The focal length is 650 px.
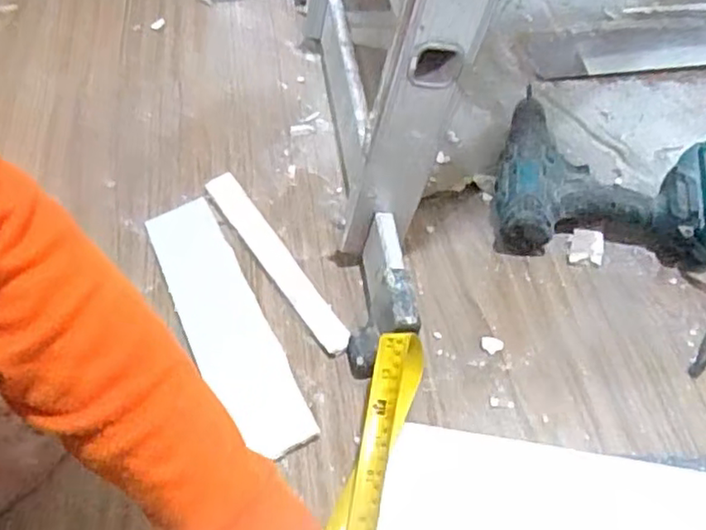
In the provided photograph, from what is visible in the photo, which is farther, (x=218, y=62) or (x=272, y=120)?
(x=218, y=62)

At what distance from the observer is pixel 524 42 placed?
85.1cm

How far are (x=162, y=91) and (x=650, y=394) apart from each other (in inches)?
26.08

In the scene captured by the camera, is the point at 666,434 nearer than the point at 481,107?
Yes

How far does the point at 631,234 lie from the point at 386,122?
29.2 centimetres

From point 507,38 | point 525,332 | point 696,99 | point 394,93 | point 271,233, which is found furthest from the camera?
point 507,38

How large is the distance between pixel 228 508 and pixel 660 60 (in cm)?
75.4

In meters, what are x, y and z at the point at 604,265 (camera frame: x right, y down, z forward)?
(0.249, 0.000, 0.637)

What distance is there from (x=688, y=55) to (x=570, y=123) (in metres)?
0.200

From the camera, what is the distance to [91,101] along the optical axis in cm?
85.1

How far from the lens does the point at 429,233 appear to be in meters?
0.677

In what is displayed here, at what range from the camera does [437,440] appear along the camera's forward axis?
1.781 ft

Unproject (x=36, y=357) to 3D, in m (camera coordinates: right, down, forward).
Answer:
(-0.145, 0.042, 0.302)

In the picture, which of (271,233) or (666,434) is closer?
(666,434)

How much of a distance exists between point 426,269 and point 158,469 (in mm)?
387

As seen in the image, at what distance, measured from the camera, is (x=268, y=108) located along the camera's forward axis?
2.660 feet

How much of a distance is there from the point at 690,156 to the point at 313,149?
397 millimetres

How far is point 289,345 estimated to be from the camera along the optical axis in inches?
23.88

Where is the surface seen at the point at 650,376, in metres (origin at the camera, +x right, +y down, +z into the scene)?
(0.263, 0.098, 0.565)

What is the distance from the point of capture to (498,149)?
0.713 metres

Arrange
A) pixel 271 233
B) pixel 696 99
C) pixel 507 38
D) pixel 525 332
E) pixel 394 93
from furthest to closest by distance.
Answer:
pixel 507 38, pixel 696 99, pixel 271 233, pixel 525 332, pixel 394 93

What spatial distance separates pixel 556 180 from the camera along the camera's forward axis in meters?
0.647

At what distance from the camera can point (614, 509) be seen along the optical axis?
51.5cm
